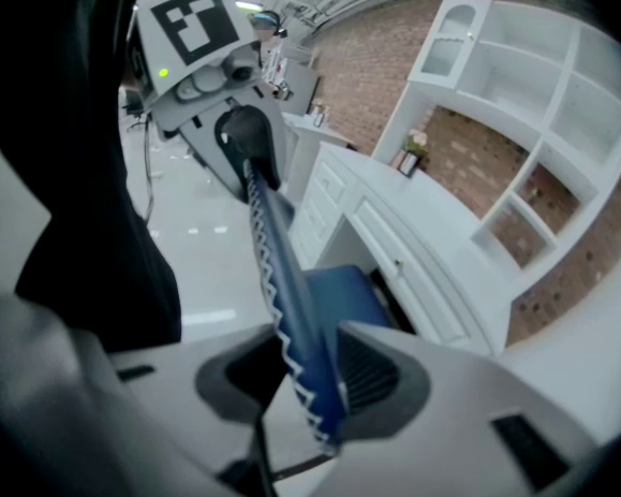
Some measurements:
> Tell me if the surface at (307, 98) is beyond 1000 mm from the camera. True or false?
true
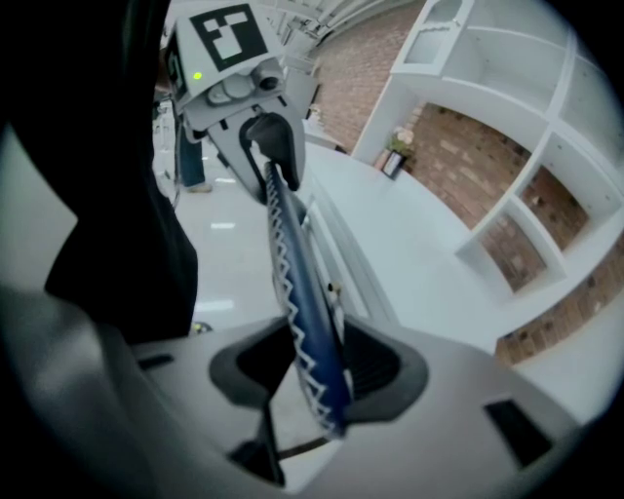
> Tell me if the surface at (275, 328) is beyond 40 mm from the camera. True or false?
true
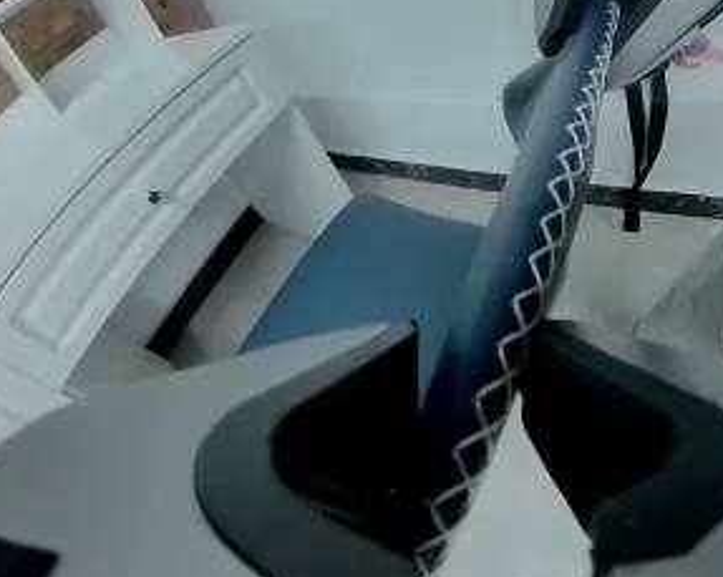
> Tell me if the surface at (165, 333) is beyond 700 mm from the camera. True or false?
true
